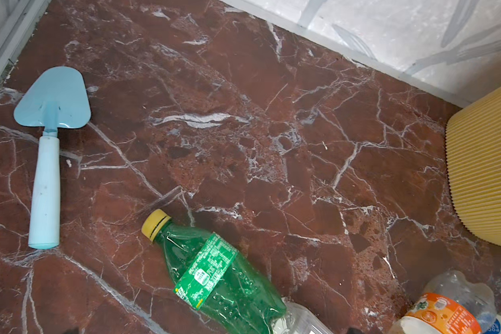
To stop the blue trowel from being pushed sideways into the green bottle @ (x=225, y=289), which side of the blue trowel should a stopper go on, left or right, as the camera sees it? -> right
Turn this photo 90° to the right: does the green bottle @ (x=225, y=289) end up above or below the blue trowel? -> below
